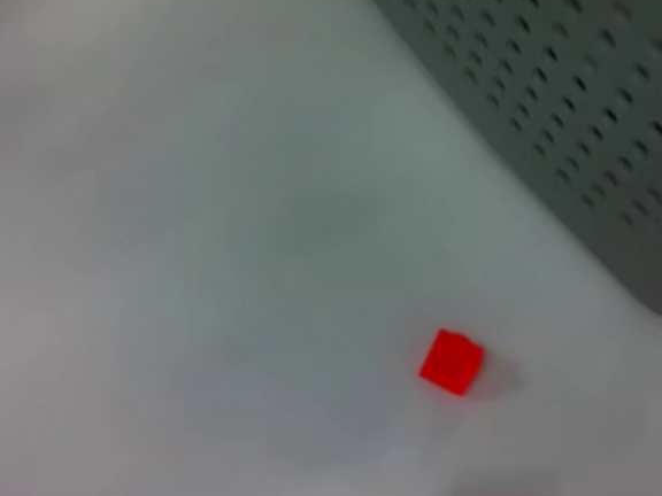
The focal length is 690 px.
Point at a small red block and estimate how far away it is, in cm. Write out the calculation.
Position in the image: (454, 359)
Opposite edges: (441, 386), (466, 336)
Apparent span = √((466 - 441)² + (386 - 336)²) = 56 px
True span ≈ 1.8 cm
Depth = focal length · true span / apparent span = 690 · 1.8 / 56 = 22.2 cm
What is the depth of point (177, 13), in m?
0.275
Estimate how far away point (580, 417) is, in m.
0.228
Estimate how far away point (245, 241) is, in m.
0.250
